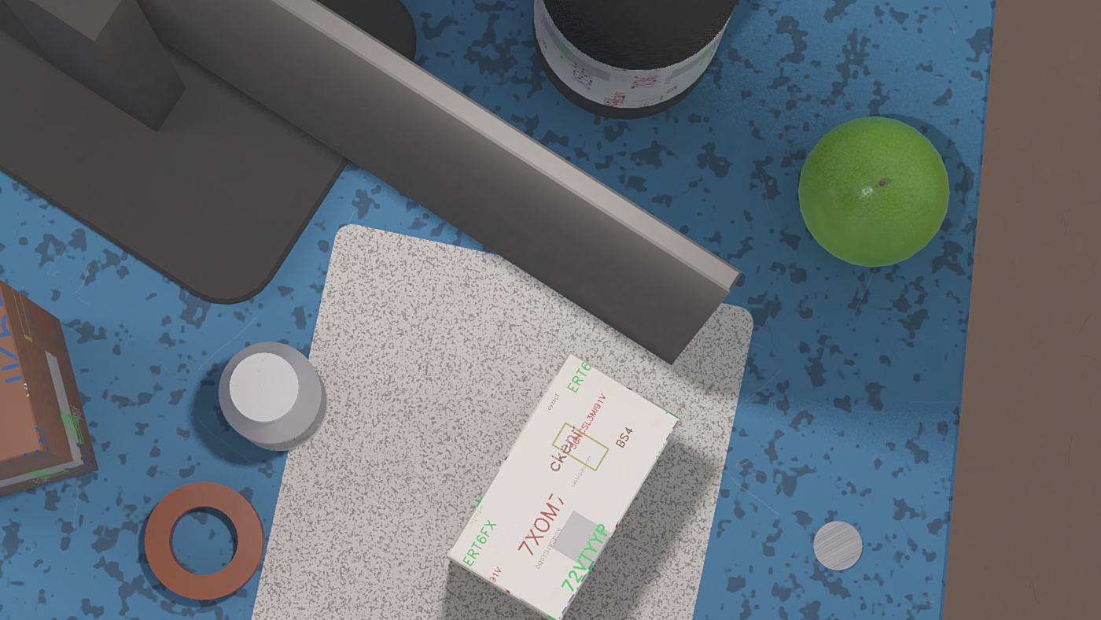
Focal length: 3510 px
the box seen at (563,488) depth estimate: 1.49 m
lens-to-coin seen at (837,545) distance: 1.65 m
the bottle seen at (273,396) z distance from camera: 1.53 m
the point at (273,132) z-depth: 1.65 m
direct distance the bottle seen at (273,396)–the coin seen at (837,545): 0.29 m
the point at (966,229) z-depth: 1.67 m
